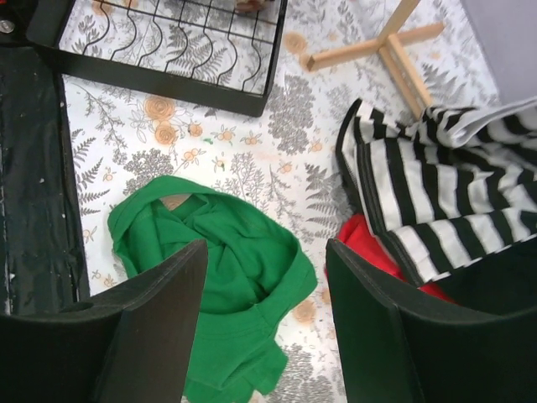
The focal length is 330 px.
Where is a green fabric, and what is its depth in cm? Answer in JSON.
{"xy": [260, 272], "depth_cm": 37.2}
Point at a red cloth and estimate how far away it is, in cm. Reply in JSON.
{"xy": [355, 235], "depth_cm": 42.5}
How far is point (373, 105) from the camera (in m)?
0.523
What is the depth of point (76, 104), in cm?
42.2
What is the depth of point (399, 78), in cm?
52.9
